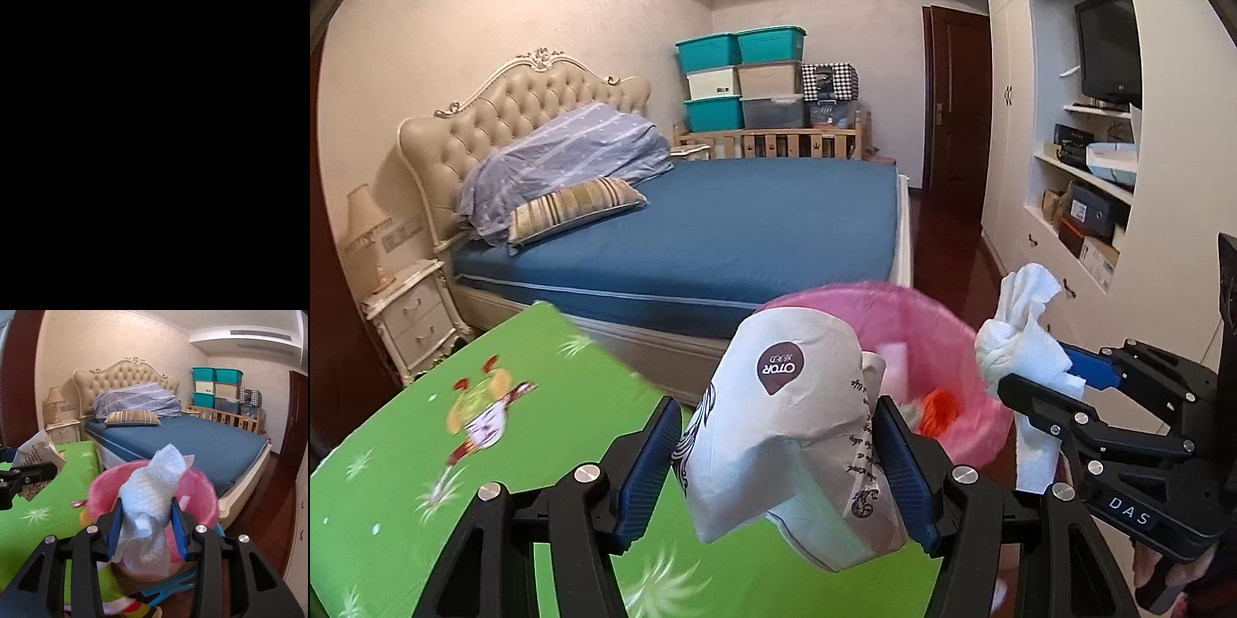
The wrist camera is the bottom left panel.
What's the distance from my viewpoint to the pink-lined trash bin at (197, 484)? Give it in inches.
Roughly 11.8 in
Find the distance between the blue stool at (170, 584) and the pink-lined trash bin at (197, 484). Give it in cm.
Roughly 43.6 cm
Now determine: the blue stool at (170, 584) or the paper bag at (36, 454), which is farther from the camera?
The blue stool
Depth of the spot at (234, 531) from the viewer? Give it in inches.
Roughly 40.3 in
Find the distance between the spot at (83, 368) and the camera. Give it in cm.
Roughly 162.2 cm
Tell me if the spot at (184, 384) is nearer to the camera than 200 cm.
No
